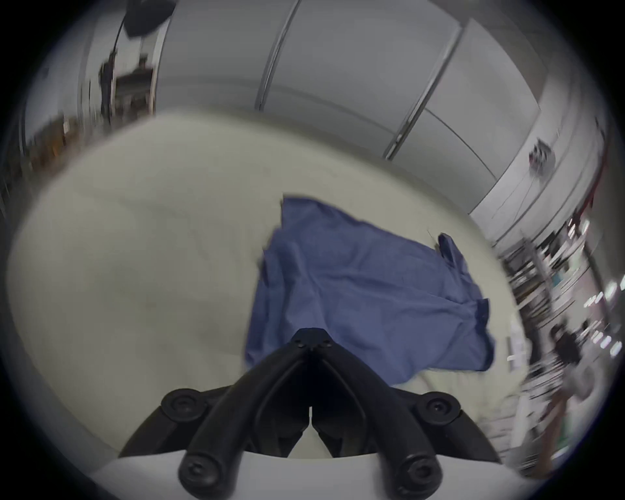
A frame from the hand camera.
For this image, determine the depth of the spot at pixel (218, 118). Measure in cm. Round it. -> Its depth is about 47 cm.
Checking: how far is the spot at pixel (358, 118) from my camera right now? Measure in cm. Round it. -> That's 104 cm.
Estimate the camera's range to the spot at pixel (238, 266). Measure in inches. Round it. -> 8 in or so.
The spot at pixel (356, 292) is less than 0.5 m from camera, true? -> Yes
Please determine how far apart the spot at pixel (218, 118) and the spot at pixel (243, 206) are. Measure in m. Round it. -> Around 0.48 m, point to point.
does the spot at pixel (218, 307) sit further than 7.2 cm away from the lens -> Yes
